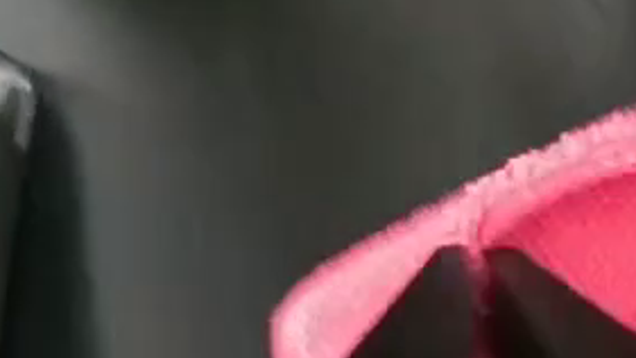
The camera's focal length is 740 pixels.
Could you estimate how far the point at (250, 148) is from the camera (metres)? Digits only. 0.239
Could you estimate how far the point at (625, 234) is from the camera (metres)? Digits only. 0.127
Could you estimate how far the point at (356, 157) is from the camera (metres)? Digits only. 0.213
